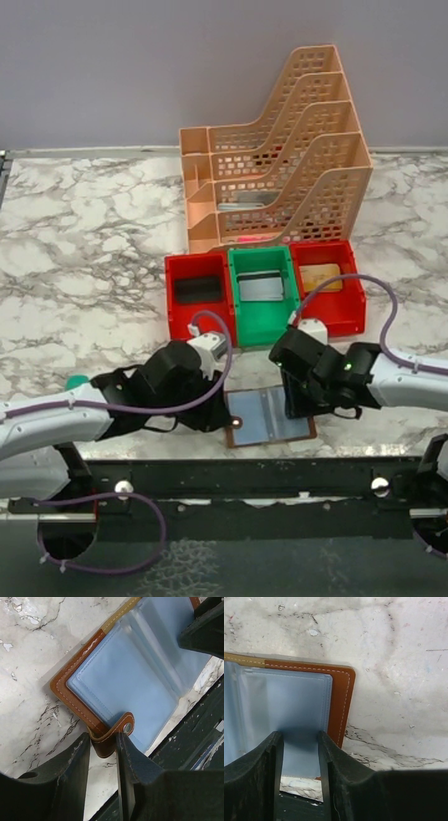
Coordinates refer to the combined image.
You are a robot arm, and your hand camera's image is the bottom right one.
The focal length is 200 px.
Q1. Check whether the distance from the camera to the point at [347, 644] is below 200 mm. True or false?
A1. True

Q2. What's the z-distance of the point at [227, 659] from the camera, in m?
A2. Looks like 0.127 m.

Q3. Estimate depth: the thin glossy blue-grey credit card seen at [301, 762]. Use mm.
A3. Roughly 165 mm.

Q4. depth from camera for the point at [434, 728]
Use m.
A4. Roughly 0.150 m from the viewpoint.

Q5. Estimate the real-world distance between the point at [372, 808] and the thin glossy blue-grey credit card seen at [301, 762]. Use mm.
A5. I get 128 mm.

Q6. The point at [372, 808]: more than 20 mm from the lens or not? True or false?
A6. True

